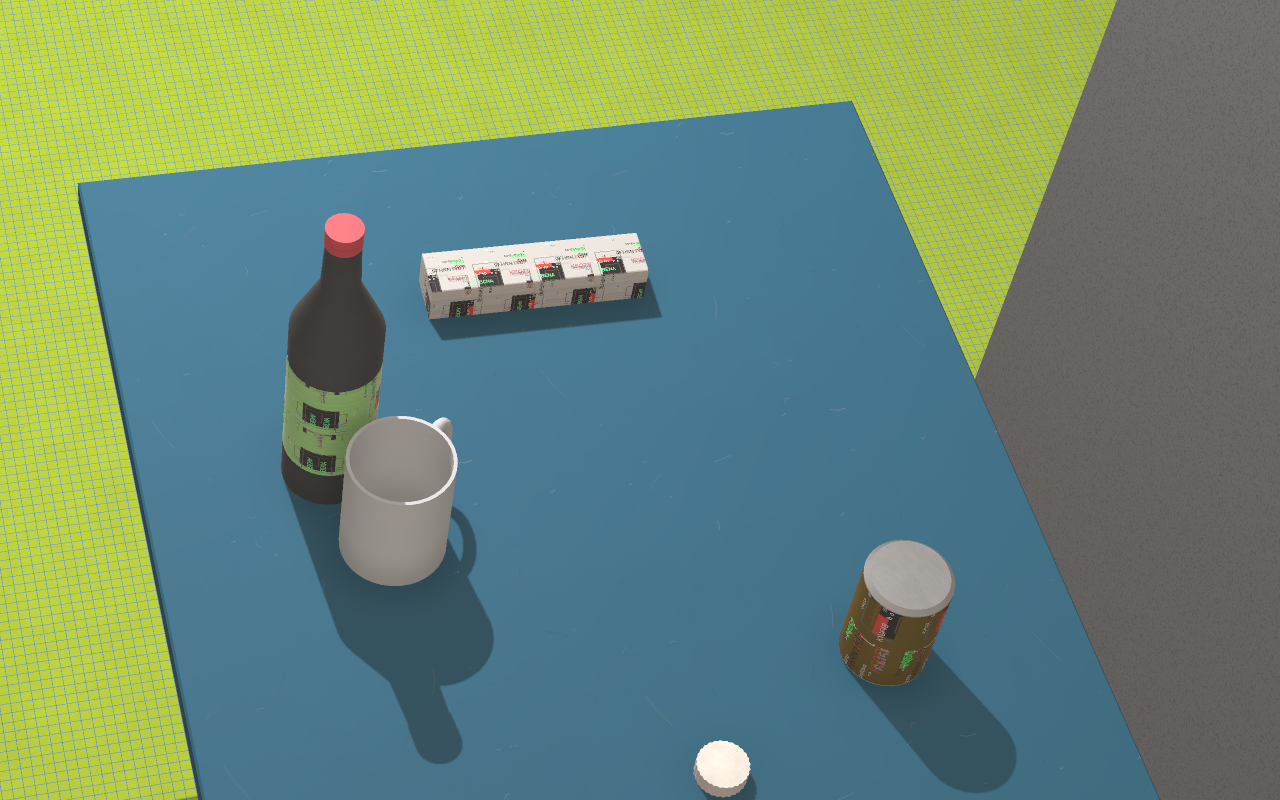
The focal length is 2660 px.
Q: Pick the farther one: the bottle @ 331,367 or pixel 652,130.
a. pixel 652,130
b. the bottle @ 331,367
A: a.
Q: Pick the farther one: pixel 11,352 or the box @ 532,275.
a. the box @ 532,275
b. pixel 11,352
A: b.
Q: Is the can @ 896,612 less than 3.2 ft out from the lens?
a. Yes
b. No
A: b.
